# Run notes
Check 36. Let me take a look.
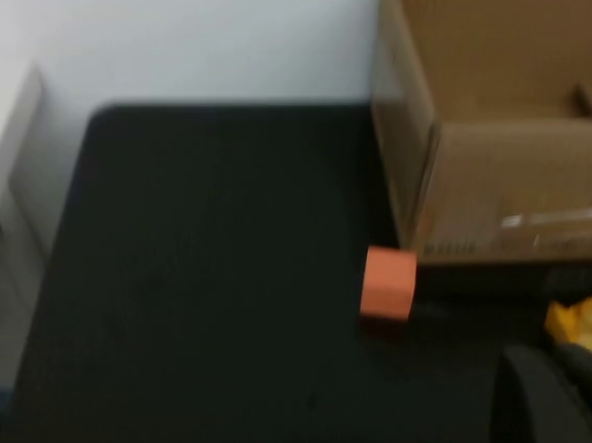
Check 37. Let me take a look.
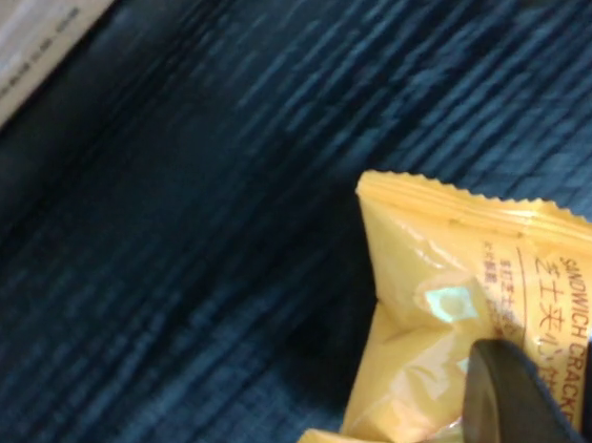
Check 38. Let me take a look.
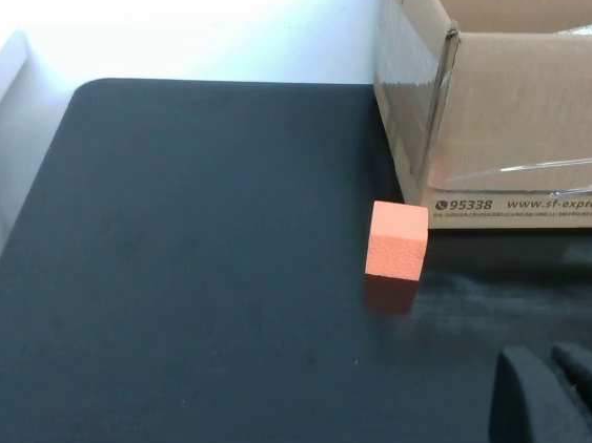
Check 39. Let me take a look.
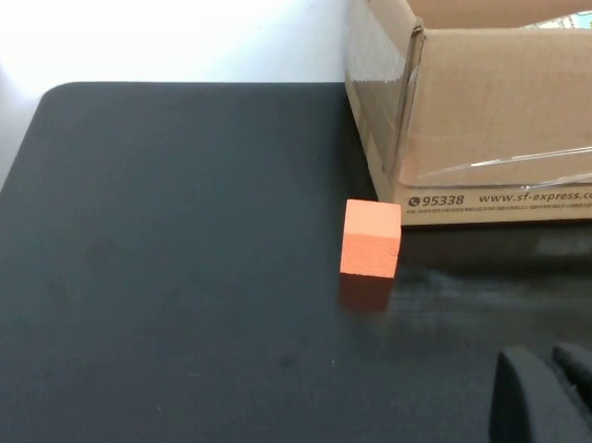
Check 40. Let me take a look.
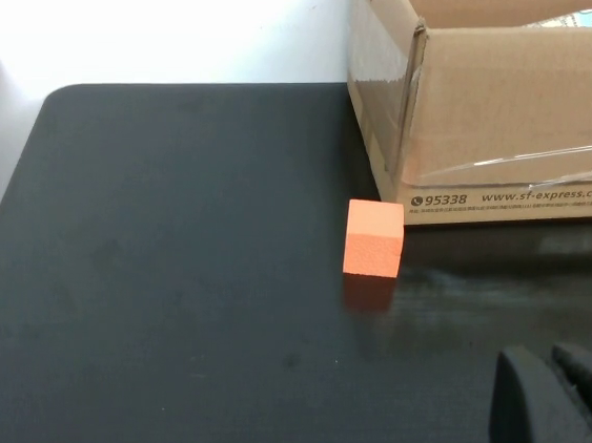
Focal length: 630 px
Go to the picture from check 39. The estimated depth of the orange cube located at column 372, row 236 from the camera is 408 mm.
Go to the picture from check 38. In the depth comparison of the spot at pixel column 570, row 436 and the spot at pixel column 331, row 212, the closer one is the spot at pixel column 570, row 436.
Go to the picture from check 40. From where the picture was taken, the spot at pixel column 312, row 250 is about 446 mm away.
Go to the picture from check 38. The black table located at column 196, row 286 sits 417 mm from the camera.
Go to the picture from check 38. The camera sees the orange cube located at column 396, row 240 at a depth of 410 mm.
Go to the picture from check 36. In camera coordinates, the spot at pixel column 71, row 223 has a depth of 551 mm.
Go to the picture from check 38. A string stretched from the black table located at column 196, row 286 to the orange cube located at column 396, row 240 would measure 133 mm.
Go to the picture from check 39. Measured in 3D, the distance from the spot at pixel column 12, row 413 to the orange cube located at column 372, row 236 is 232 mm.
